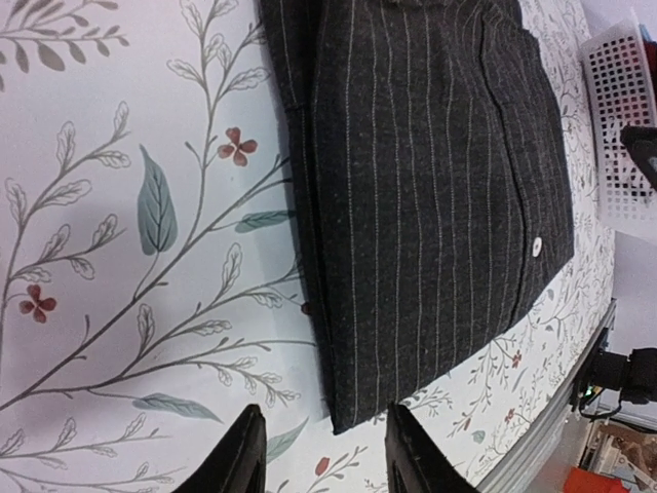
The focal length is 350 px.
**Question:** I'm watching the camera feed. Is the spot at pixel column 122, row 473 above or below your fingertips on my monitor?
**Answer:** below

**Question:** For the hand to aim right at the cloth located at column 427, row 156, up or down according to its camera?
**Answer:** up

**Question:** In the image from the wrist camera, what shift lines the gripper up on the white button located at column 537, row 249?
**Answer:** 0.121 metres to the right; 0.008 metres up

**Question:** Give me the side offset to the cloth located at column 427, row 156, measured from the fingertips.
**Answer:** 0.041 metres to the right

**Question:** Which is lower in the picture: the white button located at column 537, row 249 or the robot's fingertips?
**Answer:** the robot's fingertips

